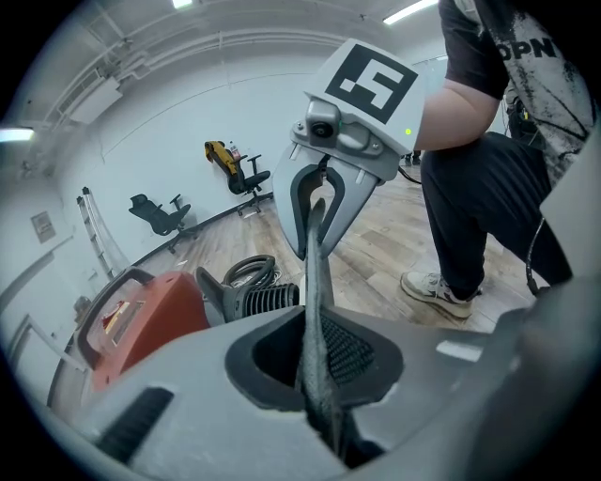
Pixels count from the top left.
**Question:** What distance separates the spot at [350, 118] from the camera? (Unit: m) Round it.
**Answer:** Approximately 0.09 m.

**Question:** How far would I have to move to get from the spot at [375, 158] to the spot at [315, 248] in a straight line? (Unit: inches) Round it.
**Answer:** I get 4 in.

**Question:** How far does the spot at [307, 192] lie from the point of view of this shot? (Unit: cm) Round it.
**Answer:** Roughly 16 cm.

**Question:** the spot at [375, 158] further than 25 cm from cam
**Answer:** No.

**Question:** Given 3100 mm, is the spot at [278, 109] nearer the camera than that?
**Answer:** Yes.

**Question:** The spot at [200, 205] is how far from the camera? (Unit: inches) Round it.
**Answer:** 81 in from the camera.

